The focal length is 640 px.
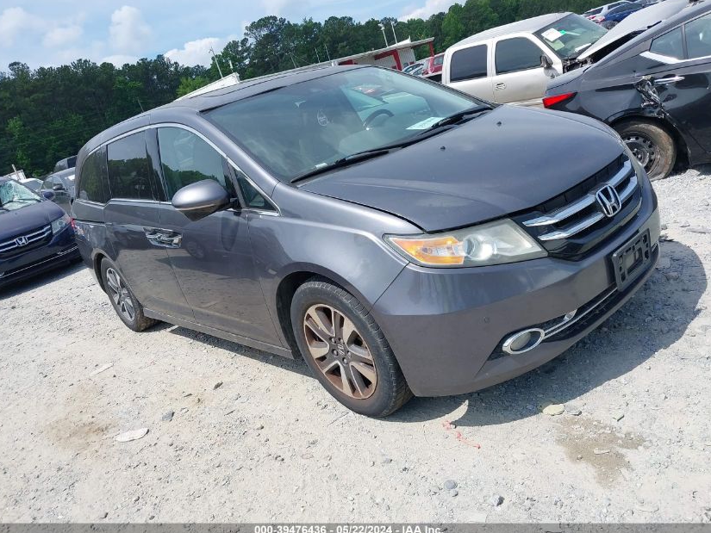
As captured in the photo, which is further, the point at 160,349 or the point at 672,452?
the point at 160,349

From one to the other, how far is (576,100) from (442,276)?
4228 millimetres

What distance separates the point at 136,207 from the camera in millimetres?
4583

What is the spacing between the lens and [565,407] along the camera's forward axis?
3124mm

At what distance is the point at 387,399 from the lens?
10.5 ft

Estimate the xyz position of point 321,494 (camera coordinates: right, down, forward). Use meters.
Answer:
(-0.16, 1.08, 3.00)

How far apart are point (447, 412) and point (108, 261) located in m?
3.55

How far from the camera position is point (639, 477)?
2557 mm

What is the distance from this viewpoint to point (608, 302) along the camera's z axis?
310 centimetres

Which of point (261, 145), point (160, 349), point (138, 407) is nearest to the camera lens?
point (261, 145)

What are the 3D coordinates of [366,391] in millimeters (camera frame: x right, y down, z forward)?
(59, 655, 3331)

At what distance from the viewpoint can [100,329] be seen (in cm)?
635

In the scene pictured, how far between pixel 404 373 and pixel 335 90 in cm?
208

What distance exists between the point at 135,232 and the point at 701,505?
12.6 feet

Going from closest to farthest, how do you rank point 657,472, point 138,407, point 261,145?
point 657,472 → point 261,145 → point 138,407

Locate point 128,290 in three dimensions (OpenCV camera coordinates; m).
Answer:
(-1.95, 0.21, 5.46)

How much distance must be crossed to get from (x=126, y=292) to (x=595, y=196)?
4.18 meters

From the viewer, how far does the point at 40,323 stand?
280 inches

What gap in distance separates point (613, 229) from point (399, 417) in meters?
1.46

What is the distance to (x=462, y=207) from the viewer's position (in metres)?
2.84

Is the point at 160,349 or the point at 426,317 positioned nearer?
the point at 426,317

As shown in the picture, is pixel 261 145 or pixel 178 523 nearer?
pixel 178 523

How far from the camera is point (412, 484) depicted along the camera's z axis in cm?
290
